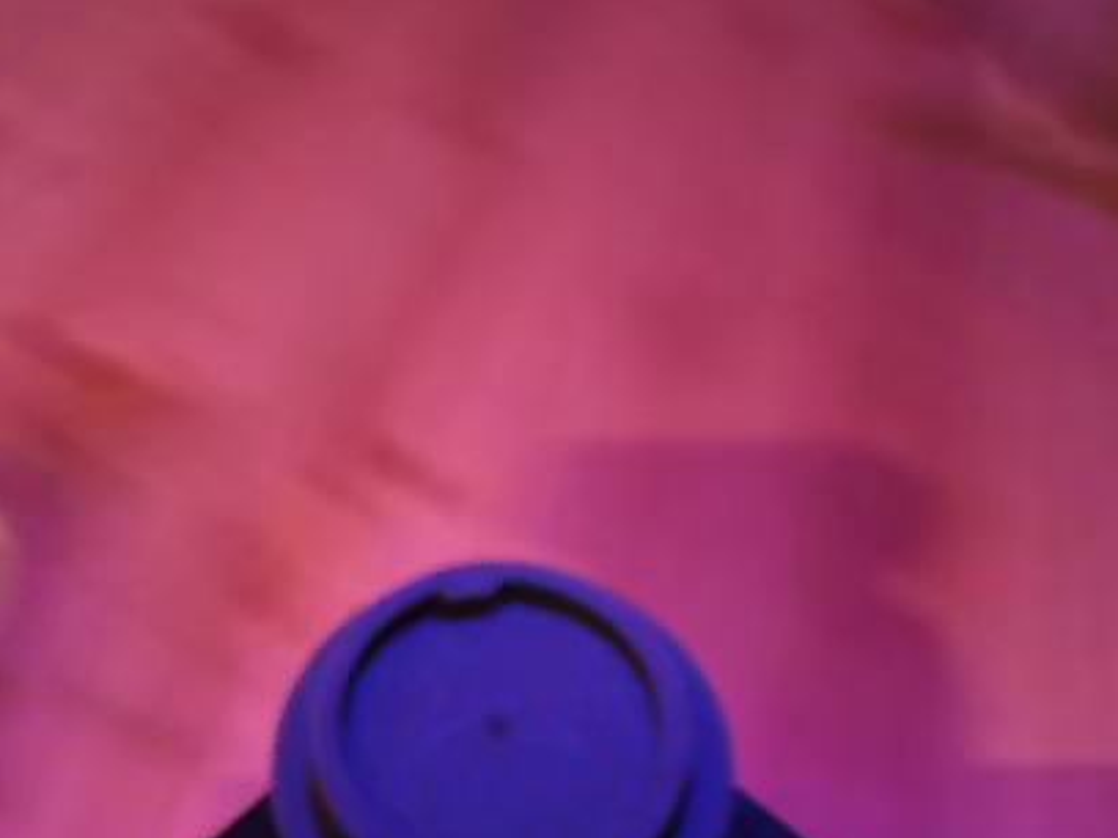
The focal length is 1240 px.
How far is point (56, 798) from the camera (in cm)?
25.0
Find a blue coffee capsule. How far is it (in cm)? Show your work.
Position in the image: (504, 770)
Edges: (275, 749), (731, 803)
Span in pixels = √((731 − 275)² + (803 − 749)²) = 459 px
Physical span ≈ 3.4 cm
Depth = focal length × physical span ÷ span in pixels = 1240 × 3.4 ÷ 459 = 9.2 cm
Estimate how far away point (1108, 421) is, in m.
0.31
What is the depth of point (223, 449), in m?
0.31
